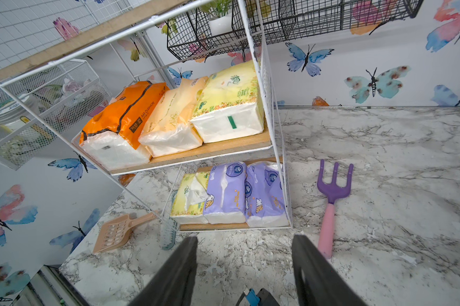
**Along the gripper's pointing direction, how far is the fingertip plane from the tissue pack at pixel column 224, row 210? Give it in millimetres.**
232

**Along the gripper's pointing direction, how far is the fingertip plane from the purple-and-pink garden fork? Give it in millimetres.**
261

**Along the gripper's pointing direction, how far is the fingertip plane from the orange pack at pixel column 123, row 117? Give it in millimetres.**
190

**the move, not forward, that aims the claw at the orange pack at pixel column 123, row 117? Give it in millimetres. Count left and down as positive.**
(176, -8)

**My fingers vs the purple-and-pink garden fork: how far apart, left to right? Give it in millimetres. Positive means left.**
-219

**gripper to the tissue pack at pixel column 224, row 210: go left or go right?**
left

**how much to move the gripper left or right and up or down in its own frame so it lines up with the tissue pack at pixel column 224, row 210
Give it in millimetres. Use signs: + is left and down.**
(39, 206)

